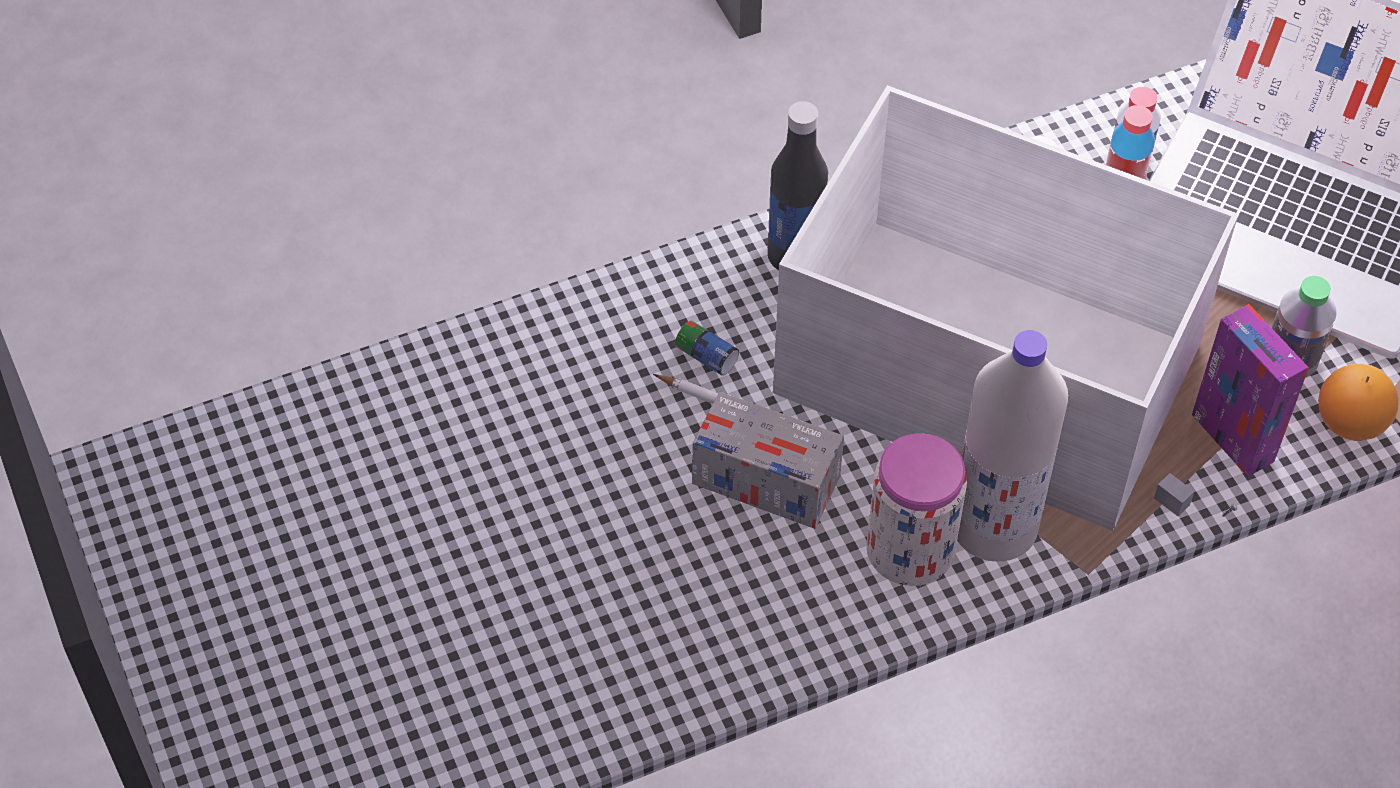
The jar at (916, 509) is how far from the camera?
Answer: About 2.29 meters.
camera to the bottle at (795, 180) distance pls
Answer: About 2.50 meters.
Would the laptop at (1303, 156) be more than 1.7 meters from the camera in this shot? True or false?
Answer: True.
The spot at (793, 325) is less than 5 meters from camera, true? True or false?
Answer: True.
What is the true 3D distance from the jar at (916, 509) to the laptop at (1303, 156)?
Answer: About 0.73 meters.
